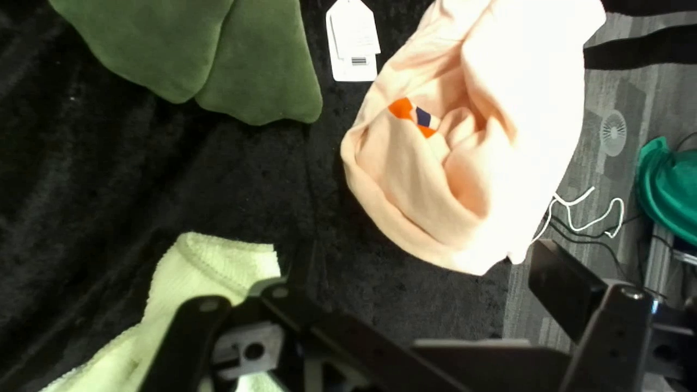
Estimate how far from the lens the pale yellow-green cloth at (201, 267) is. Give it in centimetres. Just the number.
19.7
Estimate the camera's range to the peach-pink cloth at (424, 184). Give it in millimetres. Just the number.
213
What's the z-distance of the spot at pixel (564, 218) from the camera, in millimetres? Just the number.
1764
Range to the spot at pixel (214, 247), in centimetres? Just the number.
20.8
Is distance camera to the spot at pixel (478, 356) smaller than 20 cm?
yep
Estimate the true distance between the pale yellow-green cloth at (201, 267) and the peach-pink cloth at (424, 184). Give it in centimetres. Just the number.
12.1
